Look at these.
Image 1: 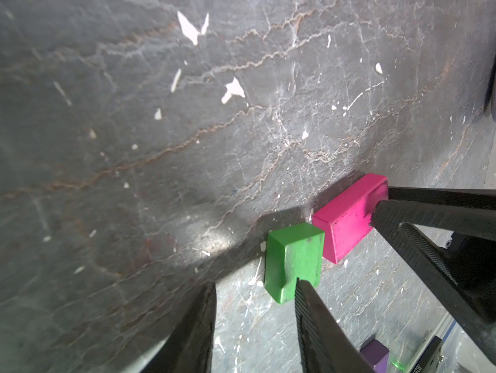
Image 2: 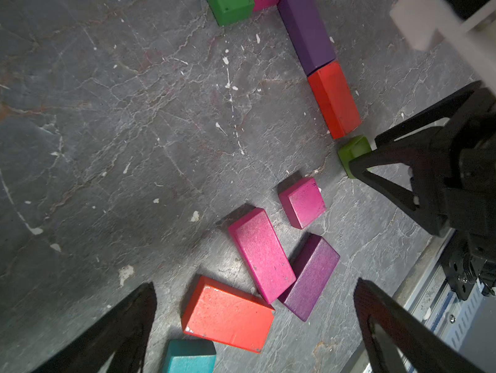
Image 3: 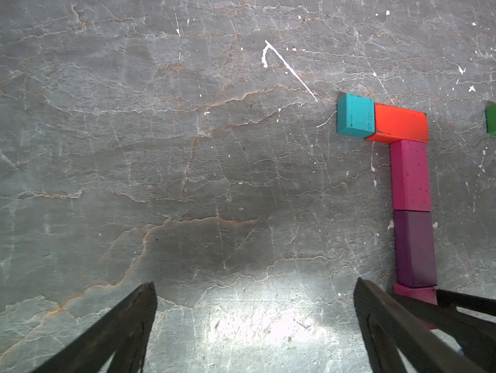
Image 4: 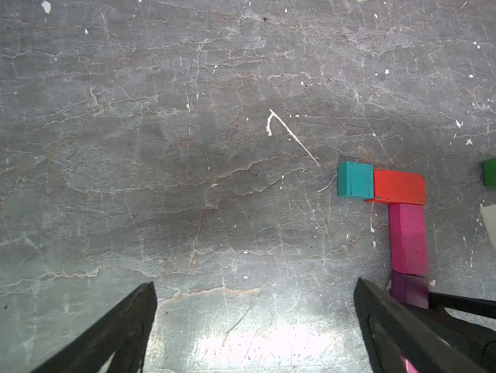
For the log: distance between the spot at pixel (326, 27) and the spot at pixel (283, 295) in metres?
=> 0.263
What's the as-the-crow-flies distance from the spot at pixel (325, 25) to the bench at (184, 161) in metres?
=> 0.210
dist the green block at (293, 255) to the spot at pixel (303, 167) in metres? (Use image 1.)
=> 0.043
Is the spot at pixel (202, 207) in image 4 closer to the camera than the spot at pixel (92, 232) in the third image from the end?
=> No.
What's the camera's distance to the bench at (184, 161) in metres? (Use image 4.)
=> 0.178
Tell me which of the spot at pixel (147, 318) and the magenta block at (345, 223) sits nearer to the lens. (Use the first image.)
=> spot at pixel (147, 318)
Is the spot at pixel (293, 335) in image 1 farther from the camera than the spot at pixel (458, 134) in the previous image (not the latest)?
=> No.
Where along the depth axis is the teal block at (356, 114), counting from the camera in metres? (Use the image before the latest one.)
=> 0.179
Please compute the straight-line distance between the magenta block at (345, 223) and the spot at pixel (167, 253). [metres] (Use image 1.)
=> 0.094
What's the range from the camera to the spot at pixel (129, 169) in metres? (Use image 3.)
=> 0.153
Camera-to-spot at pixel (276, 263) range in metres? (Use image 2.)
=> 0.160
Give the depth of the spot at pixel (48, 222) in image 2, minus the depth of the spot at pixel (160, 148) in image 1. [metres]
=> 0.046
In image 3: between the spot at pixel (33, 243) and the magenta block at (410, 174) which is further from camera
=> magenta block at (410, 174)
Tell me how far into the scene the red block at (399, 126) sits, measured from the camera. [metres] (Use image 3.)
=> 0.186
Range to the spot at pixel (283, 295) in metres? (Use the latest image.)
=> 0.180
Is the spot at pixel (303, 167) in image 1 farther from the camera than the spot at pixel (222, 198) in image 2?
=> No.
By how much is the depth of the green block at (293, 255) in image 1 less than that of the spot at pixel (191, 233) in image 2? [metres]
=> 0.050
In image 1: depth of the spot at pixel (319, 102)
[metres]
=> 0.110
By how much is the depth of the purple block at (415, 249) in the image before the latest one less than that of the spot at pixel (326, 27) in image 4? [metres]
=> 0.046
